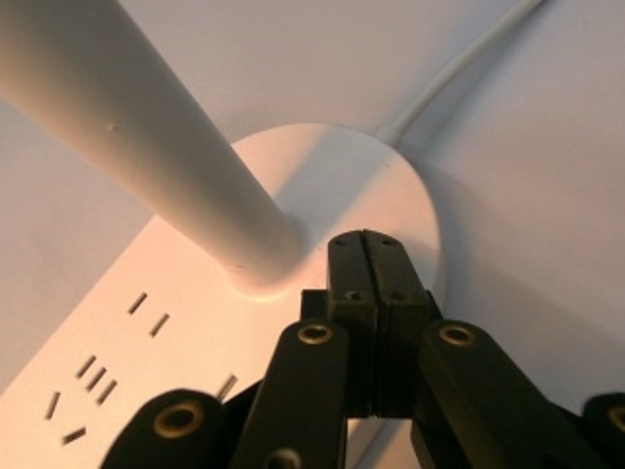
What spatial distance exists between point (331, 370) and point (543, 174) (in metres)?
0.120

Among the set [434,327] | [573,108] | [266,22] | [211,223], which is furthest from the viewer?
[266,22]

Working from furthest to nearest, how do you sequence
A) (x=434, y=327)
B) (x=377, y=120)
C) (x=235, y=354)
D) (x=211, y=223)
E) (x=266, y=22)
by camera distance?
(x=266, y=22), (x=377, y=120), (x=235, y=354), (x=211, y=223), (x=434, y=327)

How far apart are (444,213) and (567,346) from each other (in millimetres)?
56

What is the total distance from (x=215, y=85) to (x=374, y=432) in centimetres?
18.9

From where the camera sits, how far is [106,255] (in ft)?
0.635

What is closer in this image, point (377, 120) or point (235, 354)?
point (235, 354)

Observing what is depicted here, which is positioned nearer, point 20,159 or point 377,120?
point 377,120

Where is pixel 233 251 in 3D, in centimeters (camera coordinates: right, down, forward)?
(-2.0, 0.4, 10.5)

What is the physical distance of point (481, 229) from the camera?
143mm

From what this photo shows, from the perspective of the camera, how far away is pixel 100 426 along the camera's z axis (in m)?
0.121

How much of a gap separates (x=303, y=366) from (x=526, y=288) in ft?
0.314

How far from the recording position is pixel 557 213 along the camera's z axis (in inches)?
5.37

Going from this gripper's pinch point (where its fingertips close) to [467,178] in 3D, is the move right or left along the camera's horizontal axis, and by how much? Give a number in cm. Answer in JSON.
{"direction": "right", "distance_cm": 4.6}

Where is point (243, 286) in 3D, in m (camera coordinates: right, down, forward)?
(-0.020, 0.015, 0.124)

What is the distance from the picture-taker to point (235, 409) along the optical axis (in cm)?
6.2

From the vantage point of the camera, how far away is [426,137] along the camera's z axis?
16.6cm

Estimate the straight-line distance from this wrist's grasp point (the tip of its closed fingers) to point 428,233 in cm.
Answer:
2.4

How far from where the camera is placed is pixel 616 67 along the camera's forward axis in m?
0.152

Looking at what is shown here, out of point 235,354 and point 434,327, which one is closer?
point 434,327

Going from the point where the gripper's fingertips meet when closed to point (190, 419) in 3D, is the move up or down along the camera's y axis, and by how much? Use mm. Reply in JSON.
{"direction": "down", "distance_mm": 18}

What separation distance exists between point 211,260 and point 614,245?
0.124 meters

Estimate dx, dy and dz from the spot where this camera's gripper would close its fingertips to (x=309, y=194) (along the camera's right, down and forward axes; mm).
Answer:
(-11, -19, 21)

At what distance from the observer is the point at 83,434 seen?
0.400ft

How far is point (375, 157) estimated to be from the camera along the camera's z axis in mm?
133

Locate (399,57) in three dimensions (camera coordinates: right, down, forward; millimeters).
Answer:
(39, -80, 190)

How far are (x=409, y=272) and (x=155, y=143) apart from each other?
0.169 feet
